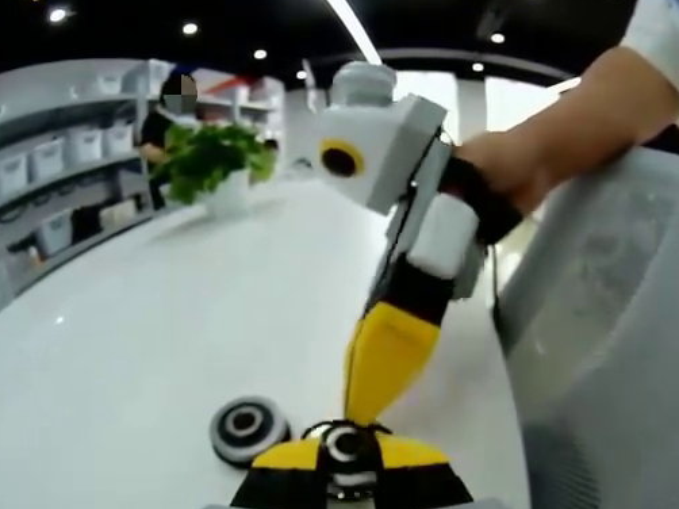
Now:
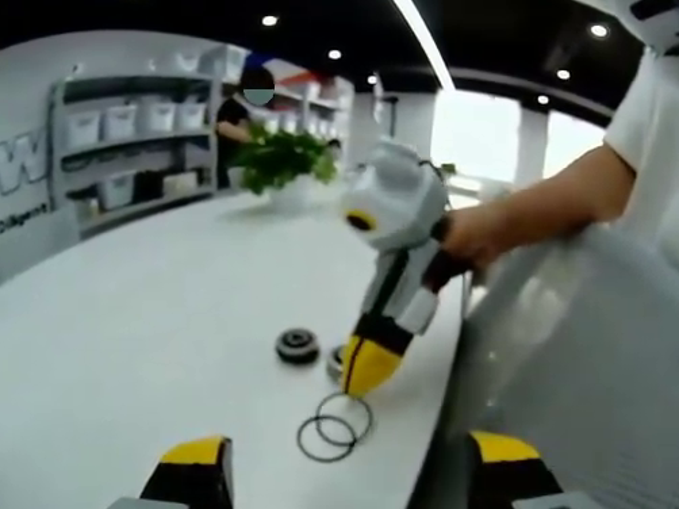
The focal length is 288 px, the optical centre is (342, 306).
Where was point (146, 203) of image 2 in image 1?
[86, 241]
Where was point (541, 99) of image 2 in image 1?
[476, 67]
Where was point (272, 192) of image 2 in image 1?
[205, 198]
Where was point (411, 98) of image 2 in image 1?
hidden
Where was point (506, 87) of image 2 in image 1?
[439, 61]
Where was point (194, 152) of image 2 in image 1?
[128, 178]
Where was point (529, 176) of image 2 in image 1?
hidden
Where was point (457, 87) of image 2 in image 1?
[389, 68]
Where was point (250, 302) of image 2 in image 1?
[176, 350]
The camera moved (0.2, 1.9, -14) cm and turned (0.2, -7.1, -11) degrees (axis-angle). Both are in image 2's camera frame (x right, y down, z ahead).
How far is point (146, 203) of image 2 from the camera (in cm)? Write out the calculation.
In image 1: (86, 241)
Lens distortion: too large to triangulate
Depth by eye ≈ 174.2 cm
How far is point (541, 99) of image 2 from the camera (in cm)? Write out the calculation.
In image 1: (476, 67)
Lens distortion: too large to triangulate
Depth by eye ≈ 304.9 cm
